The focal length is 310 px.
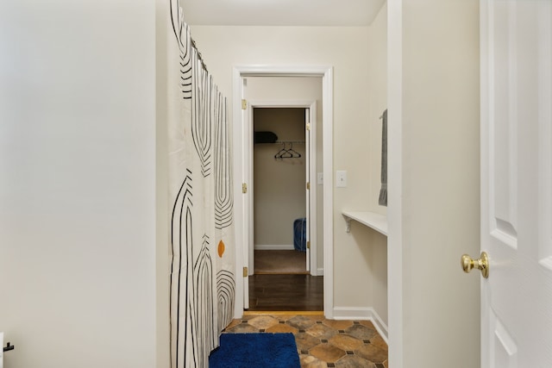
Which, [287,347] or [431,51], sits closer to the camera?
[431,51]

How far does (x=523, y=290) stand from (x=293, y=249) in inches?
178

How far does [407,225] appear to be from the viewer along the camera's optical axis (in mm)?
1007

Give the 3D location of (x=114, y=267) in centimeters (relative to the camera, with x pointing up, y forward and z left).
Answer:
(-29, 108, 57)

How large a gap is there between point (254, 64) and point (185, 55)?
47.5 inches

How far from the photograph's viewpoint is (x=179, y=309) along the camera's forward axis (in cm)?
137

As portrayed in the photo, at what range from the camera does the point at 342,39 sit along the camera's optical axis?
2543 millimetres

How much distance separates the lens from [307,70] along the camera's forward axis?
99.7 inches

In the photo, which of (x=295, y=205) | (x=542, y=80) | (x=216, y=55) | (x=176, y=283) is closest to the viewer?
(x=542, y=80)

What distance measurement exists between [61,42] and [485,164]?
136cm

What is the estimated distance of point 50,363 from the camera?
1086 millimetres

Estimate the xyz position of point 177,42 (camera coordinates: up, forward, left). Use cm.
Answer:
(59, 129, 41)

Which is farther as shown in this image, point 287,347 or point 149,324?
point 287,347

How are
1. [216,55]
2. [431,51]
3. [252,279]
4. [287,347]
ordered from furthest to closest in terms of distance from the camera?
[252,279] → [216,55] → [287,347] → [431,51]

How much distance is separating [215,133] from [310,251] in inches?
84.2

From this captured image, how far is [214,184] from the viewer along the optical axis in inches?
81.7

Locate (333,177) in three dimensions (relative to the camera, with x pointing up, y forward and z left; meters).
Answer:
(0.06, 2.56, -0.48)

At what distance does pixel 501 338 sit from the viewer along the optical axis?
0.66 meters

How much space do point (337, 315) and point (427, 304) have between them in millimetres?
1684

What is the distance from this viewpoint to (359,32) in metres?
2.54

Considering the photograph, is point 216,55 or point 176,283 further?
point 216,55

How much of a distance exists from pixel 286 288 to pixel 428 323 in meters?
2.36

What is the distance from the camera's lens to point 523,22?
1.80 ft
